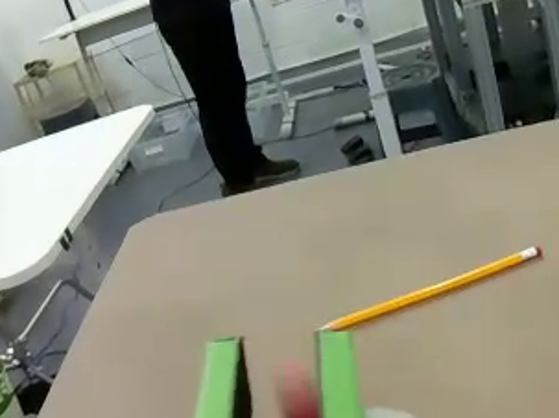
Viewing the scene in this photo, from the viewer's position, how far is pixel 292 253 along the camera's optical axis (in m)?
0.62

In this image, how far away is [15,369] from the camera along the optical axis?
2010 millimetres

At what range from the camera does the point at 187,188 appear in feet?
10.67

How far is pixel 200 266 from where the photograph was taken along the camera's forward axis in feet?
2.12

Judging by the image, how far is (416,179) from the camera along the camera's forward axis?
2.207 feet

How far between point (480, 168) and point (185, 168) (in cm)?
293.6

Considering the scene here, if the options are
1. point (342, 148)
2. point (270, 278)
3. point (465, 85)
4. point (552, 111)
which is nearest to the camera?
point (270, 278)

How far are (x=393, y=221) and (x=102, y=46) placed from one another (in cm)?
364.3

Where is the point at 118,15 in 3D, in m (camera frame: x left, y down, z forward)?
(0.789, -0.952, 3.138)

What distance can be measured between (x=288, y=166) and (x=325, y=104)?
842mm

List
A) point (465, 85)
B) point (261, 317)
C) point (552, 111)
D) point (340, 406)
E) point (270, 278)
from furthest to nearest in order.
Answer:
1. point (465, 85)
2. point (552, 111)
3. point (270, 278)
4. point (261, 317)
5. point (340, 406)

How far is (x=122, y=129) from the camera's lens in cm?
114.6

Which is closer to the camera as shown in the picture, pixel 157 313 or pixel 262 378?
pixel 262 378

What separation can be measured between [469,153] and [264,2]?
3.40 m

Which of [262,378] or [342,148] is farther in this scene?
[342,148]

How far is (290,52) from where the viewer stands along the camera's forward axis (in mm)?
4007

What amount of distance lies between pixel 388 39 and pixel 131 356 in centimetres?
373.3

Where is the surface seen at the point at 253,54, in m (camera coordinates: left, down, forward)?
(0.157, -0.942, 3.998)

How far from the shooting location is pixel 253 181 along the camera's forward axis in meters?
2.86

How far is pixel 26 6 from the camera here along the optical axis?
3938mm

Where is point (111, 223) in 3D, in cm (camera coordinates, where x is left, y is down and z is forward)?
(80.3, 7.2, 314.0)

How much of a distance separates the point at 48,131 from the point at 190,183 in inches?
40.26

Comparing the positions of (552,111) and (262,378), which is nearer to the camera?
(262,378)
